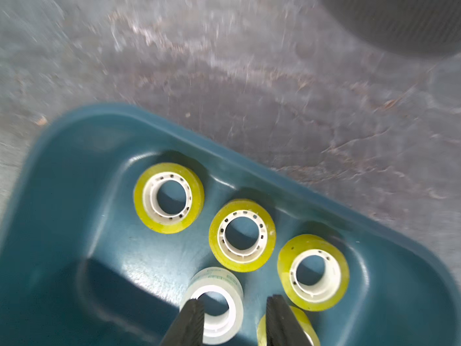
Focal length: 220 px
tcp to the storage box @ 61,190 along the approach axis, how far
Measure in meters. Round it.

Still 0.06 m.

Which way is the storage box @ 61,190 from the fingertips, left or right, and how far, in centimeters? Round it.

I'd say 11 cm to the left.

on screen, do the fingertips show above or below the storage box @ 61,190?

In the photo, the fingertips are below the storage box @ 61,190.

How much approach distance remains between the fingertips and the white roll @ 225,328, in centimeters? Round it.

Still 4 cm.

